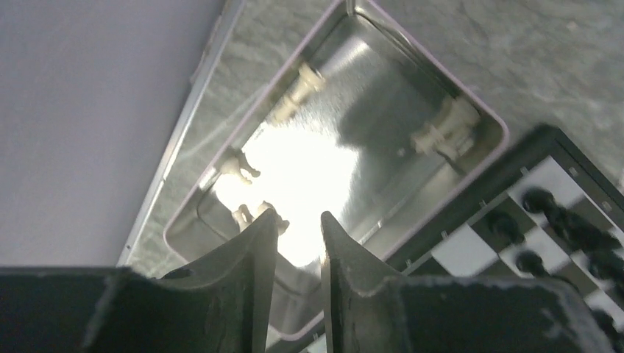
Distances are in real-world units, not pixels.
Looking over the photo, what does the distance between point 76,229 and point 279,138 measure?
0.152m

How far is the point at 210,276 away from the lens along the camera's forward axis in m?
0.073

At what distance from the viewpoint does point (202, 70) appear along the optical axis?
23.2 centimetres

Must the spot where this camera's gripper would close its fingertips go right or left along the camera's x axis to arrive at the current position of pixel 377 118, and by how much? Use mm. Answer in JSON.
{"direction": "right", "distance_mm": 51}

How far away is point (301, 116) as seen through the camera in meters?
0.222

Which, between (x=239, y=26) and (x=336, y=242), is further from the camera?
(x=239, y=26)

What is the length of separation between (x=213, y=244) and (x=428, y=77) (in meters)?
0.197

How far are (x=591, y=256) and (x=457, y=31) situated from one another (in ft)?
0.551

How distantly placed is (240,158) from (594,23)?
0.236m

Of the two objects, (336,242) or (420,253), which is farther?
(420,253)

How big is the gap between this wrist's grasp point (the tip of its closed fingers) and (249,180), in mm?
97

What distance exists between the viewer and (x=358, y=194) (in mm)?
232

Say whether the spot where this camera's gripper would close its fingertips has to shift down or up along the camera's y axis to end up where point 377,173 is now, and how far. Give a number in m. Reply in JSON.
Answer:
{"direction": "up", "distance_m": 0.021}

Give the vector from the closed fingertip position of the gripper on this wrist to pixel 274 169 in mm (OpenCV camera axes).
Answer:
(-21, -24, 86)

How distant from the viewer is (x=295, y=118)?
22.3 centimetres

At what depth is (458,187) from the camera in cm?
20.9

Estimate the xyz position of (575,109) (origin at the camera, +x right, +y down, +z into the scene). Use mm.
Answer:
(166, -44, 198)

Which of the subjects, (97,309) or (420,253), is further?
(420,253)

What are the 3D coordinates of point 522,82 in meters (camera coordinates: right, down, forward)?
(0.133, -0.060, 0.198)

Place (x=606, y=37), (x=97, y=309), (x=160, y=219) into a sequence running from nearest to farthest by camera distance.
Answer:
(x=97, y=309) → (x=606, y=37) → (x=160, y=219)

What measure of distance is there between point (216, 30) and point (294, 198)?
13.4 cm

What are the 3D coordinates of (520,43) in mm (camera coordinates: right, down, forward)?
(129, -83, 193)

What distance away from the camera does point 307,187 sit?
236 millimetres

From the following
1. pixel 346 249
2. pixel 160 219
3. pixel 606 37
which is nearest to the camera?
pixel 346 249

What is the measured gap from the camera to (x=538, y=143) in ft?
0.629

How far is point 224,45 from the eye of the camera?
0.219m

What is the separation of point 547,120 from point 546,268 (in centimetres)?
9.7
